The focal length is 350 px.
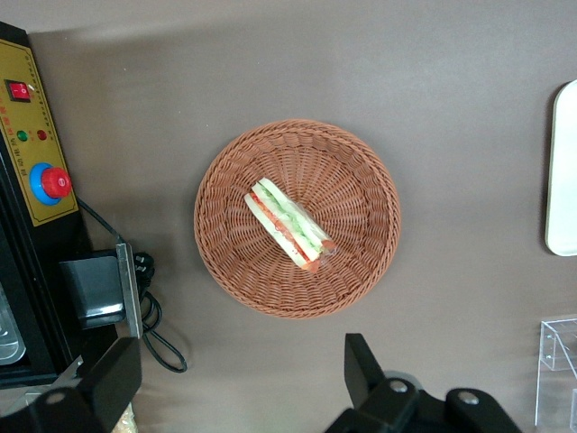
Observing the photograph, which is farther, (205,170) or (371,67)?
(205,170)

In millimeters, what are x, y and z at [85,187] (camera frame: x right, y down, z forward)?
(-320, -53, 540)

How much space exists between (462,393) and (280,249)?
461 millimetres

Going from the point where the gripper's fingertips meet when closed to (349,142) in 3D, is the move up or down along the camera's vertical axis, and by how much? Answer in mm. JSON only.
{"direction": "up", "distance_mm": 160}

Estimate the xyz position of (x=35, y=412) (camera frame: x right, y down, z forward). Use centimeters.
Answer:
(-7.0, 5.2, 9.5)

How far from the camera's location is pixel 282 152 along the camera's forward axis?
51.8 centimetres

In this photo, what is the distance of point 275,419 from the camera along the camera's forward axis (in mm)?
648

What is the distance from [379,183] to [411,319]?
25.5 cm

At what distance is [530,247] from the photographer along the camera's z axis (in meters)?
0.56

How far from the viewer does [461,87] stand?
498mm

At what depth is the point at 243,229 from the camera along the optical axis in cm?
54.2

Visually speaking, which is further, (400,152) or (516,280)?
(516,280)

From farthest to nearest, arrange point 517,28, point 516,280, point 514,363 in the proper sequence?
point 514,363 > point 516,280 > point 517,28

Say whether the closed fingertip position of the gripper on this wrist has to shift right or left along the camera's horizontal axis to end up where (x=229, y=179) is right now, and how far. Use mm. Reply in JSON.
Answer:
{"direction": "left", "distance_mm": 79}

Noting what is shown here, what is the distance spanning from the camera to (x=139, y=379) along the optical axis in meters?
0.14

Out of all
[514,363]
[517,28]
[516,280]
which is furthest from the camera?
[514,363]

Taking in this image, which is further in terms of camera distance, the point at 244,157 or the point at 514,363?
the point at 514,363

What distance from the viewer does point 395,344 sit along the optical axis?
1.981 feet

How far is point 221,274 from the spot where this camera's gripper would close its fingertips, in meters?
0.36

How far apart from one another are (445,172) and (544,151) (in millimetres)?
147

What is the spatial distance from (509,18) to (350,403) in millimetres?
659

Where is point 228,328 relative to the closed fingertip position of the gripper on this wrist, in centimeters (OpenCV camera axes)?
(-9.5, 13.2, 43.7)

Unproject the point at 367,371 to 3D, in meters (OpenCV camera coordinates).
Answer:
(0.025, 0.049, 0.114)

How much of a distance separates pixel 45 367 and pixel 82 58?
1.392 ft

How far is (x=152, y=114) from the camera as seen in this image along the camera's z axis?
0.51 metres

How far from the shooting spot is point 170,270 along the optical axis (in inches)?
22.56

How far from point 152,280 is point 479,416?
56.3 centimetres
